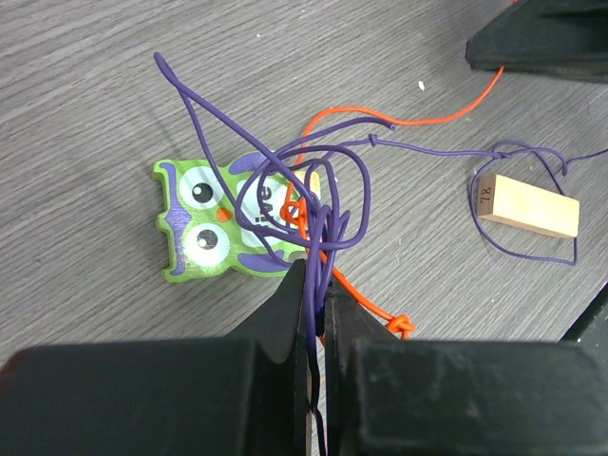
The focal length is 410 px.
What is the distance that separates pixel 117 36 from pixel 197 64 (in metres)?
0.033

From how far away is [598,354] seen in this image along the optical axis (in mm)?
272

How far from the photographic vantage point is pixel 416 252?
0.224m

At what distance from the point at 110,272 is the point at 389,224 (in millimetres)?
135

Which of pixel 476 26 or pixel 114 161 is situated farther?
pixel 476 26

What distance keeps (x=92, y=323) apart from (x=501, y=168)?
23.7 centimetres

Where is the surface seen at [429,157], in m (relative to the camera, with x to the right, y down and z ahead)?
(0.073, -0.041, 0.232)

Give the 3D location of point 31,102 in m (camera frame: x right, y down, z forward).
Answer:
(-0.105, -0.049, 0.164)

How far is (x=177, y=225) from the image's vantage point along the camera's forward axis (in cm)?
16.3

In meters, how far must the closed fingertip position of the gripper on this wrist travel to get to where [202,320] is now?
0.063

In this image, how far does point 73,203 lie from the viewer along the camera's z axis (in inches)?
6.57

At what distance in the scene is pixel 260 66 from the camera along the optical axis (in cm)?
19.9

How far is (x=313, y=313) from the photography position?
0.350 feet

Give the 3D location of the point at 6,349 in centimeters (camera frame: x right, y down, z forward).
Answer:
(-10.9, 4.5, 15.6)

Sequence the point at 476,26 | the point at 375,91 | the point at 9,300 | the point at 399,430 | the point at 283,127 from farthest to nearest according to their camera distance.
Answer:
the point at 476,26 > the point at 375,91 > the point at 283,127 > the point at 9,300 > the point at 399,430

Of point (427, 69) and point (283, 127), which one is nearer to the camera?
point (283, 127)

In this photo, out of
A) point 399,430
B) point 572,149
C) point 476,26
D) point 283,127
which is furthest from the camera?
point 572,149

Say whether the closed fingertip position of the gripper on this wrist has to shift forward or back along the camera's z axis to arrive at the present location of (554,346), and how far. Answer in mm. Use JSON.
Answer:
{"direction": "back", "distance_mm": 116}

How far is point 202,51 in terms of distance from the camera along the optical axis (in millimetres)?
189

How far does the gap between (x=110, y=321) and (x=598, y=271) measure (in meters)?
0.309

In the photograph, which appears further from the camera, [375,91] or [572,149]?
[572,149]

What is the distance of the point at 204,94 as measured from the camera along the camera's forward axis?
18.8 cm

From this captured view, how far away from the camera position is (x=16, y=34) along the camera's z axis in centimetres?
16.4

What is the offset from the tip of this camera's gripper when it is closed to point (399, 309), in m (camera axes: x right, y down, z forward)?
(0.046, 0.025, 0.069)

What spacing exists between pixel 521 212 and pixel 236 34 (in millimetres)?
185

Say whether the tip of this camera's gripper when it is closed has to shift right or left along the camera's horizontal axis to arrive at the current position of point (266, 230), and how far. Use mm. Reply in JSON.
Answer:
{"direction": "left", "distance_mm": 20}

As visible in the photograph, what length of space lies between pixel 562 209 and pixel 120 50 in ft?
0.853
